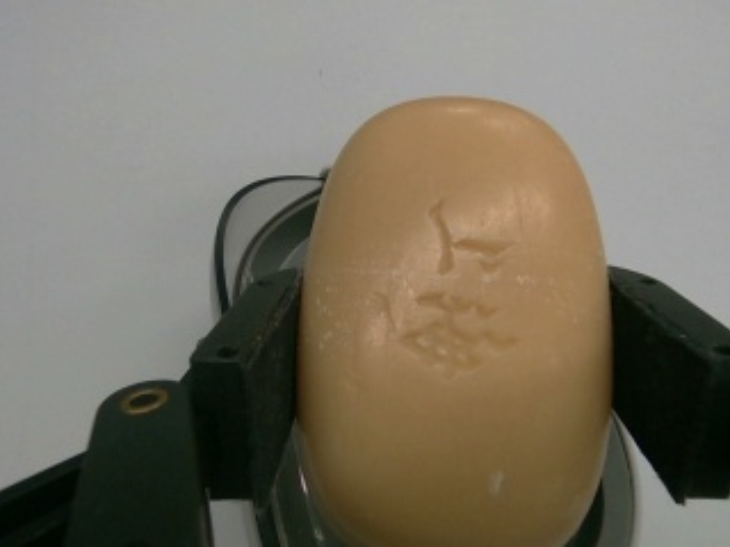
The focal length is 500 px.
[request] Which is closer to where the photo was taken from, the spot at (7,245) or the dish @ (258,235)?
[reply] the dish @ (258,235)
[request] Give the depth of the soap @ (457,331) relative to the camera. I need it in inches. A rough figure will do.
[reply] 3 in
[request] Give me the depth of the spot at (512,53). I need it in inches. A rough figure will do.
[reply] 10 in
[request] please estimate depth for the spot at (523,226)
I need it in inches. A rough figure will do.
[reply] 3 in
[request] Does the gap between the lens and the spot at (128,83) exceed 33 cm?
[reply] no
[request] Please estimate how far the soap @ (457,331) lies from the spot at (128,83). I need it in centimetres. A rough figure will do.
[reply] 23 cm
